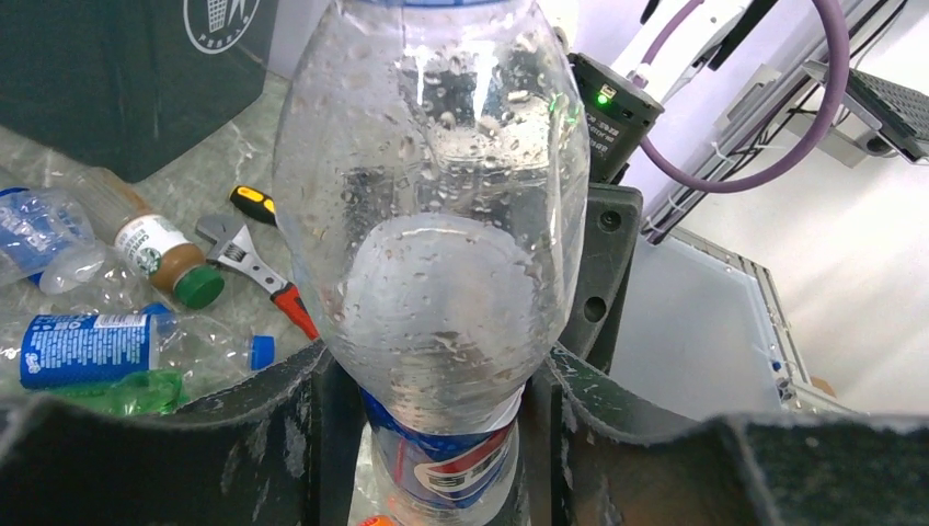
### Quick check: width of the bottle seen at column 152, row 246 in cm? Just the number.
4.9

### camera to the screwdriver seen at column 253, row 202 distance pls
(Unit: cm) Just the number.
52.6

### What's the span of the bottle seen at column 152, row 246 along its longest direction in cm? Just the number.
18.3

